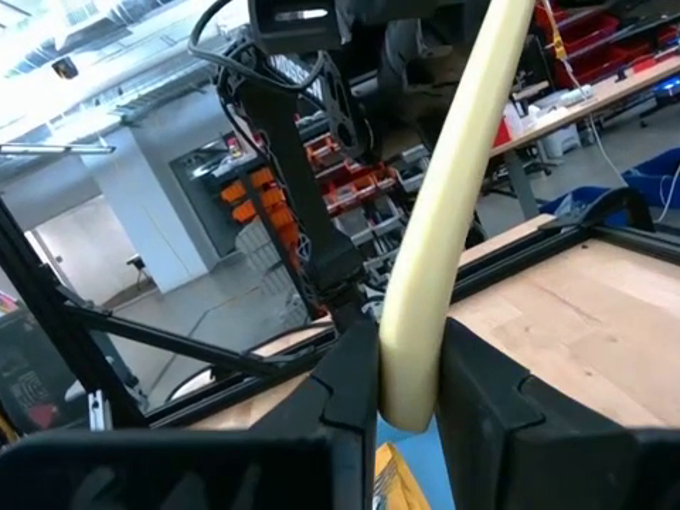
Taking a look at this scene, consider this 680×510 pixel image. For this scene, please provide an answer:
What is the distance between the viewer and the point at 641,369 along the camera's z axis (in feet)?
1.22

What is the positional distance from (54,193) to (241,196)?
10.799ft

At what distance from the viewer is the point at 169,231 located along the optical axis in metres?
5.11

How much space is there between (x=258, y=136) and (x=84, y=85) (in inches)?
169.89

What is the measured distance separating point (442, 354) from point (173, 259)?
5.41m

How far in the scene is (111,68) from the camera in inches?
159.97

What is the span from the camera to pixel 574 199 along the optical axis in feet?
9.19

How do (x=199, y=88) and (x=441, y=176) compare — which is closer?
(x=441, y=176)

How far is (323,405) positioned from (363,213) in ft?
7.35

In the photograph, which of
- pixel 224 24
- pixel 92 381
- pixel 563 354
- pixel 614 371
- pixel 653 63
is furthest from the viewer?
pixel 224 24

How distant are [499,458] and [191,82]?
5.30 m

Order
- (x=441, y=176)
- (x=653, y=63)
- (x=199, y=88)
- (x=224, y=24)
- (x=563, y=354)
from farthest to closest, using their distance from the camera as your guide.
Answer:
(x=199, y=88) > (x=224, y=24) > (x=653, y=63) > (x=563, y=354) > (x=441, y=176)

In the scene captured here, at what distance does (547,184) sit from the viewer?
335.9cm

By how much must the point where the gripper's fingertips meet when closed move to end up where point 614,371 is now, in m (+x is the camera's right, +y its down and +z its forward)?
(0.223, 0.082, 0.276)

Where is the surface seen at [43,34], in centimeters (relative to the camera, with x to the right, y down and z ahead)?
(-218.3, -162.2, 341.3)

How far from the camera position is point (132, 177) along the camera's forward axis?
4973 mm

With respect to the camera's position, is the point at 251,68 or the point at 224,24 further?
the point at 224,24

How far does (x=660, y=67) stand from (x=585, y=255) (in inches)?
90.58

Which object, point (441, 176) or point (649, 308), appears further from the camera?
point (649, 308)

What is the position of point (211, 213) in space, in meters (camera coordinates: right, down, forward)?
(-1.441, -0.472, 5.210)

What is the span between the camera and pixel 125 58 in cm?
408.4

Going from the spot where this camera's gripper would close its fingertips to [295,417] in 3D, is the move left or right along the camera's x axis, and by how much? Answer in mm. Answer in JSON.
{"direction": "left", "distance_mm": 20}

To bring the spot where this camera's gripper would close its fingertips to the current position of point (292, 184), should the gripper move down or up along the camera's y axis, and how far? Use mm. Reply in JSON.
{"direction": "up", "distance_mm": 106}

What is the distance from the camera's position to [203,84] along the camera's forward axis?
16.102ft

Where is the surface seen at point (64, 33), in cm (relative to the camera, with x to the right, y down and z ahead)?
(-203.9, -164.3, 343.1)

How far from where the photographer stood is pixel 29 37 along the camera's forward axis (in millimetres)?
3407

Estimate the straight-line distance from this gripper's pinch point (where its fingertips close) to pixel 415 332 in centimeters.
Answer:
2.2
